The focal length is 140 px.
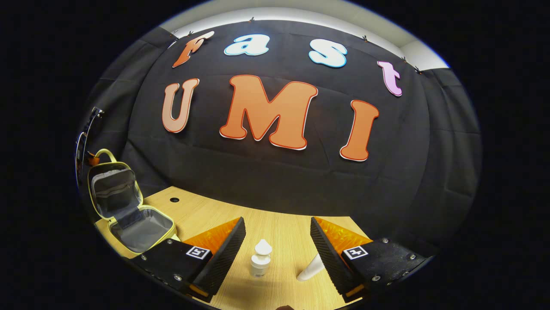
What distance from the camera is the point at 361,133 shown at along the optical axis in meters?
0.495

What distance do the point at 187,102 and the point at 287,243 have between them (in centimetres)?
79.2

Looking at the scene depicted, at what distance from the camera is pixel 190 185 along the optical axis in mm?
625

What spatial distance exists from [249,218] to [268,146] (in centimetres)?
36.7

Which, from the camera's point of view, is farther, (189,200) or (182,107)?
(189,200)

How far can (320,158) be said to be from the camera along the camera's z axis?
53.2 cm

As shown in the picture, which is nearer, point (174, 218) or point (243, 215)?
point (174, 218)

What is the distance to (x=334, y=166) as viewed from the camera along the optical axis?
54.0 centimetres

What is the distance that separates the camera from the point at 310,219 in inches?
23.88

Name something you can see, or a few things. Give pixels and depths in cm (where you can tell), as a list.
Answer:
- lid (114, 189)
- wooden table (206, 211): 53.1 cm
- suitcase (140, 224)

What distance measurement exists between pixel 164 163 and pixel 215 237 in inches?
29.77

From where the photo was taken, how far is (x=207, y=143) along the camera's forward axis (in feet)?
1.777

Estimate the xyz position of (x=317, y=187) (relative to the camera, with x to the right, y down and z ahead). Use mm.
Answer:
(179, 139, 575)

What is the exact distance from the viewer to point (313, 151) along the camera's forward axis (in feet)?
1.725

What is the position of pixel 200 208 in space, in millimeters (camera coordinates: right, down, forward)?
(-356, 262, 541)

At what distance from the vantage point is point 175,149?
56.1 cm

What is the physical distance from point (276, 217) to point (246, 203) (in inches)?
6.37
